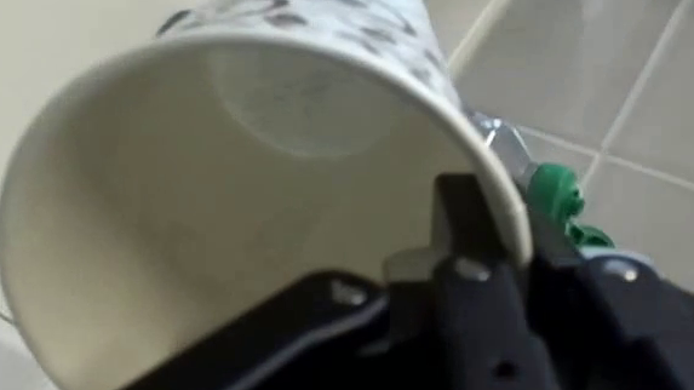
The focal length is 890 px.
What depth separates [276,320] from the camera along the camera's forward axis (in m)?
0.115

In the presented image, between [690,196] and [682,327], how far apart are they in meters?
0.344

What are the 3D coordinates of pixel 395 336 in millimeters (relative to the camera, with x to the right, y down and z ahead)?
(7, 19, 123)

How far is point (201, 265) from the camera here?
0.196 metres

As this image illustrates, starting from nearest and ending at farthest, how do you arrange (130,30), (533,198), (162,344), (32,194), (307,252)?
(32,194) < (162,344) < (307,252) < (533,198) < (130,30)

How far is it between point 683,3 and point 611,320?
0.445 m

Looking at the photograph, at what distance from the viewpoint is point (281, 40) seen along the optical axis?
5.14 inches

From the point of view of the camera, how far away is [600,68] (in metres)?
0.492

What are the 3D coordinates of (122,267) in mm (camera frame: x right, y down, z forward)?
(-46, 15, 181)

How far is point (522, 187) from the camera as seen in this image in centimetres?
37.1

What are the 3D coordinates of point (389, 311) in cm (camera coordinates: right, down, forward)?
(0.6, 1.6, 12.2)

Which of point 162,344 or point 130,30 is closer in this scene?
point 162,344

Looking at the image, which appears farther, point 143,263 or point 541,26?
point 541,26

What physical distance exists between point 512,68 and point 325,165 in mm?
315

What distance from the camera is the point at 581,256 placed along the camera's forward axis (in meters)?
0.139

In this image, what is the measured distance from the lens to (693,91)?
1.545ft

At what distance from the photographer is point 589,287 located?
12.6 centimetres

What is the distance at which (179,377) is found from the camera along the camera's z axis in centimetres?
10.3

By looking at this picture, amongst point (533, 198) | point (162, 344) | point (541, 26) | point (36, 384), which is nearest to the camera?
point (162, 344)

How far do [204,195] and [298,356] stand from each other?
9.6 centimetres

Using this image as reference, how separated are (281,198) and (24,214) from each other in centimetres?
6.7

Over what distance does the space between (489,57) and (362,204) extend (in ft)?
1.077
